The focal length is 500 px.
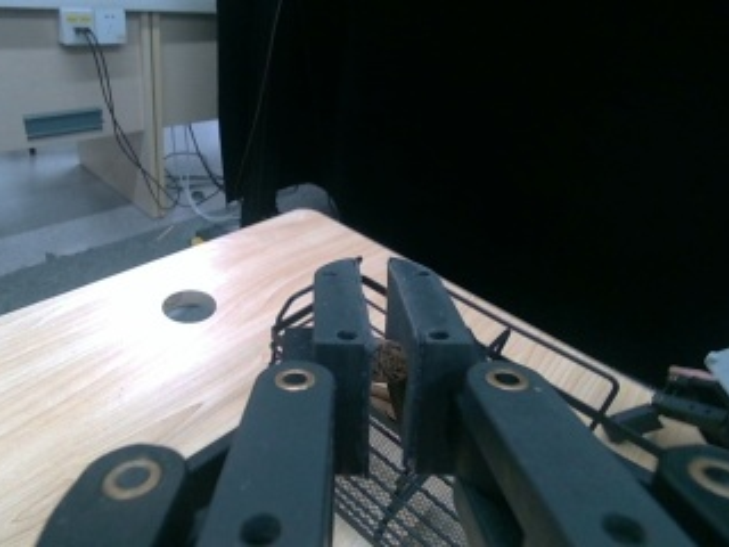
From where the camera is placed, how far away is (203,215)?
1.767m

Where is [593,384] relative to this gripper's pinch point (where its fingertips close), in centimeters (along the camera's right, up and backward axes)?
(21.2, -9.5, -36.4)

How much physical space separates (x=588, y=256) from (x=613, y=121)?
0.302 meters

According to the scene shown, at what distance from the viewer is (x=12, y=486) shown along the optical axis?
284mm

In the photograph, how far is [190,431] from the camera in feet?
1.125

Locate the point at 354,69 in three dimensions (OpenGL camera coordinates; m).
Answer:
(-0.033, 0.603, -1.463)

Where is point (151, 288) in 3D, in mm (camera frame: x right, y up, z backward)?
(-208, -14, -465)

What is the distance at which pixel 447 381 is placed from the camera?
0.080m

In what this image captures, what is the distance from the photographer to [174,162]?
6.564 ft

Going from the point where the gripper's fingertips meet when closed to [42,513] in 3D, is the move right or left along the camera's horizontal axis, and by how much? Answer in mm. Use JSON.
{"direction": "left", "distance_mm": 191}

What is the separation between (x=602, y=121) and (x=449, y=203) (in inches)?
16.82

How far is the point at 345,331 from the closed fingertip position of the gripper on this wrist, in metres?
0.033

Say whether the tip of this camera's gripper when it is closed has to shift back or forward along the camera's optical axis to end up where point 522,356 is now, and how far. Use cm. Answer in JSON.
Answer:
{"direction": "forward", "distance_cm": 37.7}

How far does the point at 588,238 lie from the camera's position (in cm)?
117.7

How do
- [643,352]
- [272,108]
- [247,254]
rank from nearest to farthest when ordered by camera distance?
[247,254]
[643,352]
[272,108]

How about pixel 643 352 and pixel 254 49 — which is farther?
pixel 254 49

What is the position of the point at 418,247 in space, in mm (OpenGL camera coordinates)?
(157, 79, -1513)

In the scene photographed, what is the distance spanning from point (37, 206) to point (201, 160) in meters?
0.594

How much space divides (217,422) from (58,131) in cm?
130.8

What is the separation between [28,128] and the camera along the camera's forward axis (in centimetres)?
124.1

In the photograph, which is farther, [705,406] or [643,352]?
[643,352]

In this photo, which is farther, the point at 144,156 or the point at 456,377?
the point at 144,156

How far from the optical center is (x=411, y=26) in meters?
1.294

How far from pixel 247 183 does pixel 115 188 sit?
0.645 metres

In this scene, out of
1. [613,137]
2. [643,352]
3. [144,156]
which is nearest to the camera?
[613,137]

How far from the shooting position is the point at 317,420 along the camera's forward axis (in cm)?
6.3

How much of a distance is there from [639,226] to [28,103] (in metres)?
1.504
